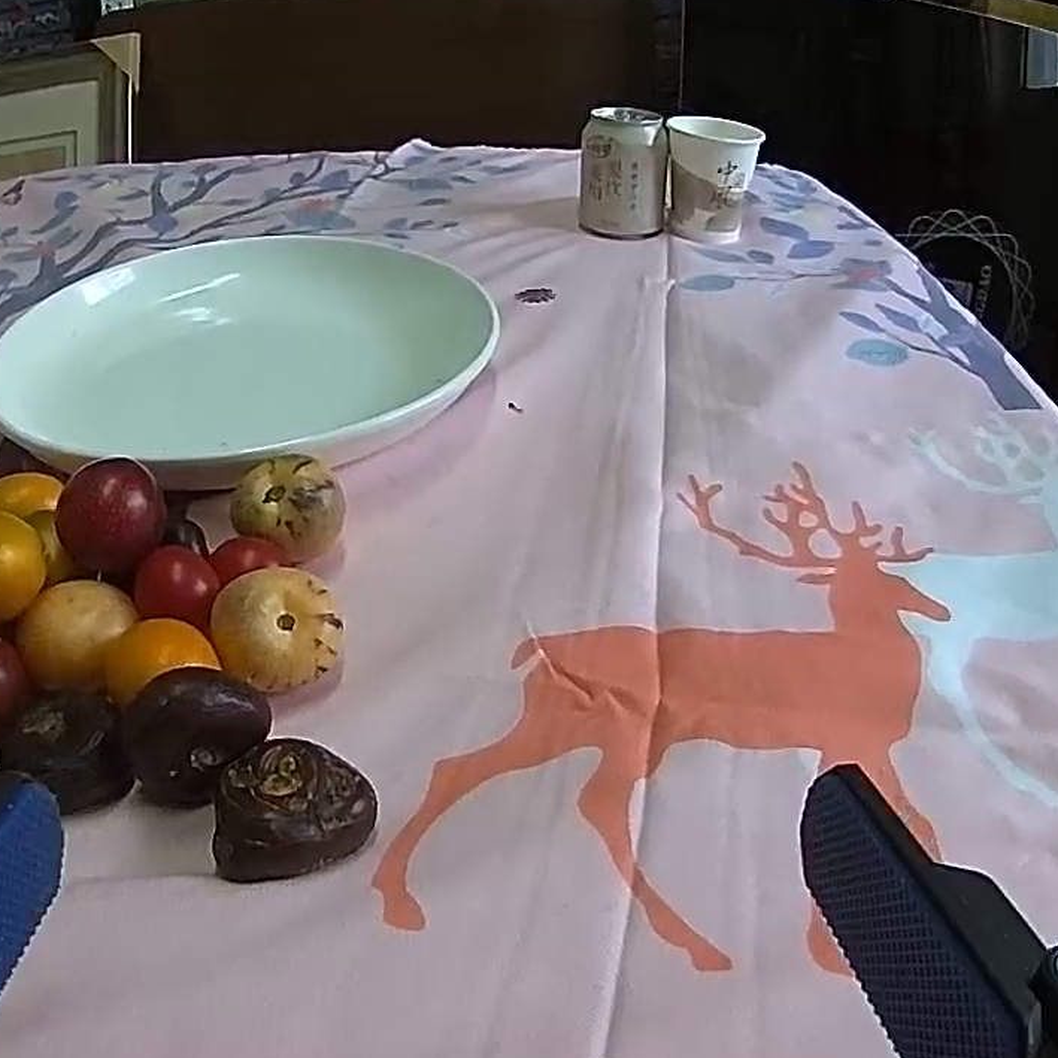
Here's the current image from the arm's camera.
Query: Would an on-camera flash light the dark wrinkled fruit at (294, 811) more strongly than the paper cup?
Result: Yes.
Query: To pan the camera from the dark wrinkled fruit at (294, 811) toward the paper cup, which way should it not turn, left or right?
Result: Left.
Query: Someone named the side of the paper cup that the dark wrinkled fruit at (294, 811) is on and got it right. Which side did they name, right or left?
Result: Left.
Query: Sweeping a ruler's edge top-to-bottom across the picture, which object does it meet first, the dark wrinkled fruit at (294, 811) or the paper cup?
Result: The paper cup.
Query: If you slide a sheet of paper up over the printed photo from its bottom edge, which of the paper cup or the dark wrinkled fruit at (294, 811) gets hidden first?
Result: The dark wrinkled fruit.
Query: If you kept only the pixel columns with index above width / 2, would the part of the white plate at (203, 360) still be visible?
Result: No.
